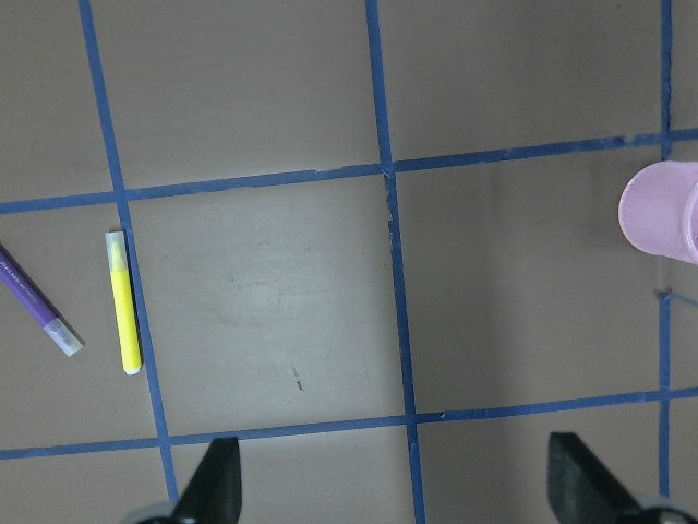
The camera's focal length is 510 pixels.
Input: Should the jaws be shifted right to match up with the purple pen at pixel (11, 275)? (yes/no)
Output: No.
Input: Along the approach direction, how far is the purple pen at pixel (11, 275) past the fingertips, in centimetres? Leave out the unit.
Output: 29.9
